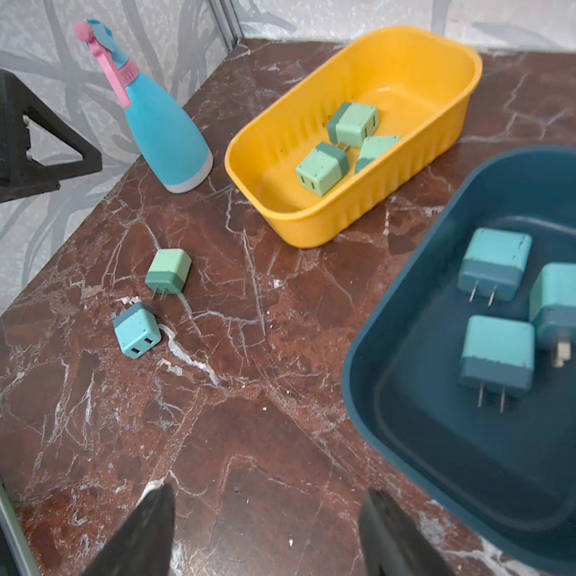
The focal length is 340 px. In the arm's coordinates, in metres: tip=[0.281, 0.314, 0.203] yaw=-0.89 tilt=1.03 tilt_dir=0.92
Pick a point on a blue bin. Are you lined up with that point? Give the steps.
Blue bin: at (566, 476)
Going straight down, the gripper lands at: (363, 516)
Offset right in the image ≈ 0.129 m
Offset up in the image ≈ 0.020 m
Image right, in the arm's axes = (cos(yaw), sin(yaw)) = (cos(-0.89), sin(-0.89)) = (0.629, -0.777)
Image up, in the arm's axes = (-sin(yaw), cos(yaw)) = (0.777, 0.629)
Move = offset right × image right + offset up × image up = 0.129 × (0.629, -0.777) + 0.020 × (0.777, 0.629) = (0.097, -0.088) m
New position = tip + move = (0.281, 0.314) + (0.097, -0.088) = (0.378, 0.226) m
Length of the move = √(0.097² + (-0.088)²) = 0.131 m
Lined up (within 0.02 m)? 0.131 ≥ 0.02, so no
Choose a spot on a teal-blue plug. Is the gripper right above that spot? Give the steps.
Teal-blue plug: at (563, 298)
Going straight down, the gripper lands at: (363, 516)
Offset right in the image ≈ 0.151 m
Offset up in the image ≈ 0.116 m
Image right, in the arm's axes = (cos(yaw), sin(yaw)) = (cos(-0.89), sin(-0.89)) = (0.629, -0.777)
Image up, in the arm's axes = (-sin(yaw), cos(yaw)) = (0.777, 0.629)
Move = offset right × image right + offset up × image up = 0.151 × (0.629, -0.777) + 0.116 × (0.777, 0.629) = (0.185, -0.044) m
New position = tip + move = (0.281, 0.314) + (0.185, -0.044) = (0.466, 0.270) m
Length of the move = √(0.185² + (-0.044)²) = 0.190 m
Lined up (within 0.02 m)? 0.190 ≥ 0.02, so no
